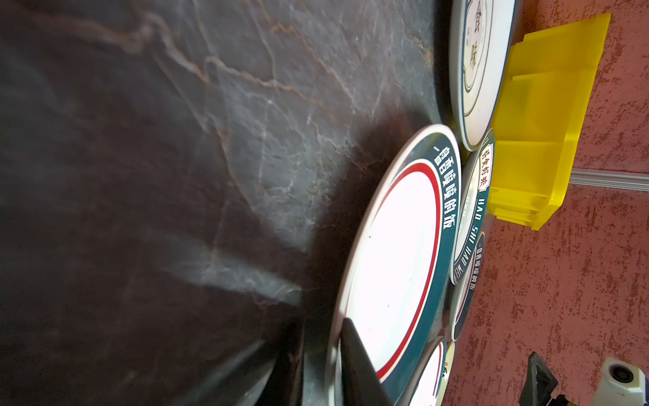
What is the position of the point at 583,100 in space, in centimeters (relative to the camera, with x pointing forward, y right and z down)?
(28.8, 33.1, -11.9)

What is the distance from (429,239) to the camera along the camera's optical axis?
19.2cm

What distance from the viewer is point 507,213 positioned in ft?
1.67

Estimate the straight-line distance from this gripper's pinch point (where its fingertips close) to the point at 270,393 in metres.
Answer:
0.04

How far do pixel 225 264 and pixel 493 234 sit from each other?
0.91 m

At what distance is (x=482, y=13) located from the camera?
0.628 feet

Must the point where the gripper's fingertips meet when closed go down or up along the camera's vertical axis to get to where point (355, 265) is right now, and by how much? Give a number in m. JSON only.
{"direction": "up", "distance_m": 0.028}

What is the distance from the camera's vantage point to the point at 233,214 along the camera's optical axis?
0.07 metres

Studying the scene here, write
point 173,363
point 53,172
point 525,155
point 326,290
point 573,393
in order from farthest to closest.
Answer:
1. point 573,393
2. point 525,155
3. point 326,290
4. point 173,363
5. point 53,172

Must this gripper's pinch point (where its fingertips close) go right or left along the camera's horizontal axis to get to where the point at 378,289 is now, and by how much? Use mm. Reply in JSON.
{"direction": "right", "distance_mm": 35}

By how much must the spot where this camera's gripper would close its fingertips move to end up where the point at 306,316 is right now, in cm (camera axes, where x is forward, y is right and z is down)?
(0.5, -0.6, -0.4)

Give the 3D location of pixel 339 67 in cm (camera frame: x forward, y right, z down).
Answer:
(8.6, 0.7, -4.7)

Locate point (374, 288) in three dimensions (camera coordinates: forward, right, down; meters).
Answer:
(0.133, 0.031, 0.047)

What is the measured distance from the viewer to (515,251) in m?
0.70

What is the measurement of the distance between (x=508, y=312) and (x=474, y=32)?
763mm

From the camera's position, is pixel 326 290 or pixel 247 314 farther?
pixel 326 290

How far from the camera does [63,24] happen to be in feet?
0.12

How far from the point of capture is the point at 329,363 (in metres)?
0.09

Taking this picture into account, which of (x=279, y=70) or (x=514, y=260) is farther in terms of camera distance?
(x=514, y=260)

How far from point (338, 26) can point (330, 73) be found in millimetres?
16

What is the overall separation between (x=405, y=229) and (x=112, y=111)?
148 mm

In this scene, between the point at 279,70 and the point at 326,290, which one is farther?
the point at 326,290

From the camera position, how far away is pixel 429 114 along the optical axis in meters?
0.16

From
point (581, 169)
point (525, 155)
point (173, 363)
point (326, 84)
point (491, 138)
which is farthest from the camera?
point (581, 169)

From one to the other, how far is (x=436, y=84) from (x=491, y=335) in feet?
2.57

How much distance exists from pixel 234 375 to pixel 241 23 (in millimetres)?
99

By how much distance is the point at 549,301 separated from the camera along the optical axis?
2.049 feet
